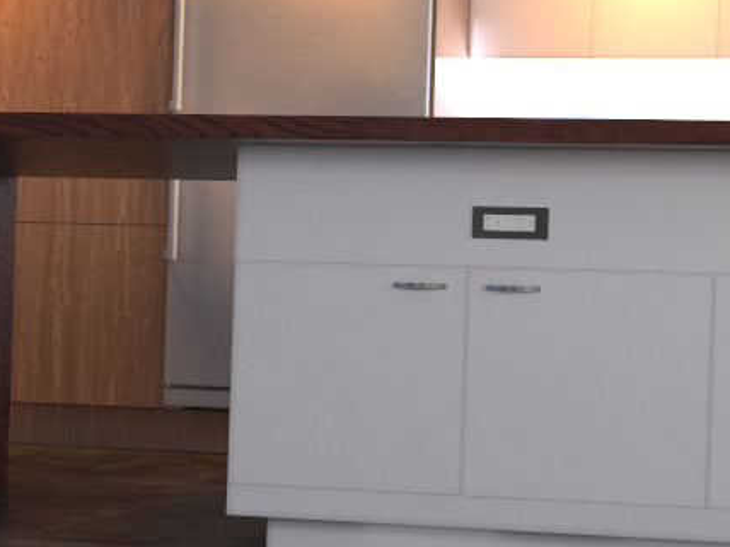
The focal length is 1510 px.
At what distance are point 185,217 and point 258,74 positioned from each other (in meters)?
0.58

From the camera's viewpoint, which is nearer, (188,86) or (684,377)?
(684,377)

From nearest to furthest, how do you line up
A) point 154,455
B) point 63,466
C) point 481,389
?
1. point 481,389
2. point 63,466
3. point 154,455

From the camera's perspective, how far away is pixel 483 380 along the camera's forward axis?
125 inches

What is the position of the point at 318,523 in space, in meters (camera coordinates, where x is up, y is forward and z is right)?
(-0.55, 3.32, -0.10)

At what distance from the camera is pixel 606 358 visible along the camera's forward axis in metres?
3.10

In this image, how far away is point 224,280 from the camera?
552 cm

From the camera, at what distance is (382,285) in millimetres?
3234

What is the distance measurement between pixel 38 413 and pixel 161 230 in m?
0.85

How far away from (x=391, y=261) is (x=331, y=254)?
0.43ft

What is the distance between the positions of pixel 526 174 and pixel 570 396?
47 centimetres

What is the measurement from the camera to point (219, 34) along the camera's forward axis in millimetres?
5551

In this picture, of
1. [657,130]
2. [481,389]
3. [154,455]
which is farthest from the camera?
[154,455]

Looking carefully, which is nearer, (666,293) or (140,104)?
(666,293)

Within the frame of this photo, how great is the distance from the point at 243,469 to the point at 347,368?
0.32 metres

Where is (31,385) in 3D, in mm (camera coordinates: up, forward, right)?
(-419, 5774, -1226)

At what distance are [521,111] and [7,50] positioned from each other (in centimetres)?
198

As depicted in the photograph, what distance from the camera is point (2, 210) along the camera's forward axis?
14.8 feet

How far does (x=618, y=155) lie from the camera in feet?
10.2

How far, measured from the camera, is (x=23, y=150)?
146 inches

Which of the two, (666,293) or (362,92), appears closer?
(666,293)

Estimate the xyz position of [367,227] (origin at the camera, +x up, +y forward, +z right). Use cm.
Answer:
(10, 325, 1)

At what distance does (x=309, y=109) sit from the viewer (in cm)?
544
